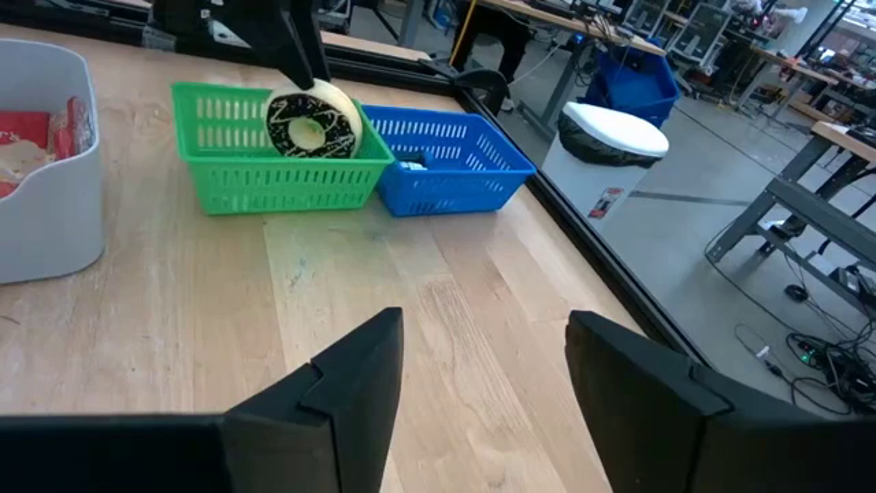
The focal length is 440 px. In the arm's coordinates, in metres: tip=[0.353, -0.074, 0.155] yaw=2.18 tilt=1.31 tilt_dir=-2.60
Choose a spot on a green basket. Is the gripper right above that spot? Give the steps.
Green basket: at (251, 180)
Where the gripper would land: below the picture
Gap right in the picture ≈ -0.124 m
Gap up in the picture ≈ 0.208 m
Picture right, in the arm's axes = (cos(yaw), sin(yaw)) = (cos(2.18), sin(2.18)) = (-0.572, 0.820)
Picture up, in the arm's axes = (-sin(yaw), cos(yaw)) = (-0.820, -0.572)
Move = gap right × picture right + gap up × picture up = -0.124 × (-0.572, 0.820) + 0.208 × (-0.820, -0.572) = (-0.100, -0.221) m
New position = tip + move = (0.353, -0.074) + (-0.100, -0.221) = (0.253, -0.295) m
Distance to move = √((-0.100)² + (-0.221)²) = 0.243 m
Lined up (within 0.02 m)? 0.243 ≥ 0.02, so no
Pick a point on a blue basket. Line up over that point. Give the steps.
Blue basket: at (445, 136)
Where the gripper would land: below the picture
Gap right in the picture ≈ 0.020 m
Gap up in the picture ≈ 0.382 m
Picture right, in the arm's axes = (cos(yaw), sin(yaw)) = (cos(2.18), sin(2.18)) = (-0.572, 0.820)
Picture up, in the arm's axes = (-sin(yaw), cos(yaw)) = (-0.820, -0.572)
Move = gap right × picture right + gap up × picture up = 0.020 × (-0.572, 0.820) + 0.382 × (-0.820, -0.572) = (-0.325, -0.202) m
New position = tip + move = (0.353, -0.074) + (-0.325, -0.202) = (0.028, -0.276) m
Distance to move = √((-0.325)² + (-0.202)²) = 0.383 m
Lined up before moving (within 0.02 m)? 0.383 ≥ 0.02, so no
